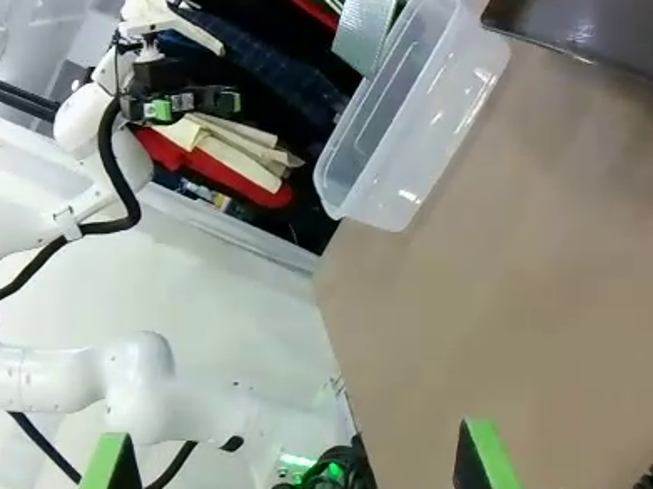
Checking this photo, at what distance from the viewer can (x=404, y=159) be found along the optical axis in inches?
28.90

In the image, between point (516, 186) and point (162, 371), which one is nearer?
point (516, 186)

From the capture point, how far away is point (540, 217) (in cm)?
55.5

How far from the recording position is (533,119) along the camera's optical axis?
630 millimetres

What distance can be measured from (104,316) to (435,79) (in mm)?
1679

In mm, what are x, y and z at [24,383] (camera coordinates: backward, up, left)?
(-840, -215, 470)

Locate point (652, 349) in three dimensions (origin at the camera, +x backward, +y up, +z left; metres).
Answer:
(-0.373, -0.071, -0.228)

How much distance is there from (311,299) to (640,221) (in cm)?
175.4

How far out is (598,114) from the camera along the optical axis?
52.9 cm

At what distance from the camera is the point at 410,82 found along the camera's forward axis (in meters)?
0.86

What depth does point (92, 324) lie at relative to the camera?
2.03 metres

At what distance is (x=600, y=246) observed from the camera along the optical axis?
0.47 m

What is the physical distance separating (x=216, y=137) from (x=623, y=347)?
1.73 meters

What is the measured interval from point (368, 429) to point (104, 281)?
5.053 feet

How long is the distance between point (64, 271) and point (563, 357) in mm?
1851

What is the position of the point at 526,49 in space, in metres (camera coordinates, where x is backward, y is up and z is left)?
(-0.698, 0.244, -0.252)

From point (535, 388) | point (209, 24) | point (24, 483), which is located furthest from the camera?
point (24, 483)

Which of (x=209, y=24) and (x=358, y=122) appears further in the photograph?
(x=209, y=24)

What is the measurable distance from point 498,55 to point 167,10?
1361mm

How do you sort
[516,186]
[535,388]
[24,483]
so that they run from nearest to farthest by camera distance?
[535,388] → [516,186] → [24,483]

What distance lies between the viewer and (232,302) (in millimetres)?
2092

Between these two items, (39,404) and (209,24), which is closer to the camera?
(39,404)

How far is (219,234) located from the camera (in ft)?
7.25
